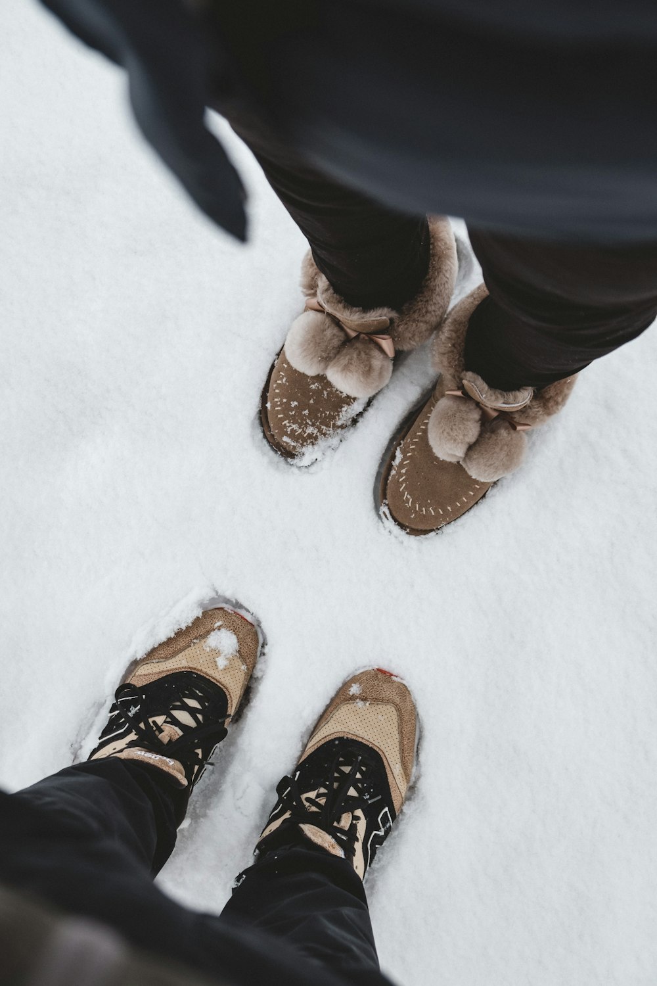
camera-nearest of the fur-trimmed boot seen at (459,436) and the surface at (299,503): the fur-trimmed boot seen at (459,436)
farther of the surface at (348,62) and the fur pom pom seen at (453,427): the fur pom pom seen at (453,427)
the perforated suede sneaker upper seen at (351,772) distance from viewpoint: 26.1 inches
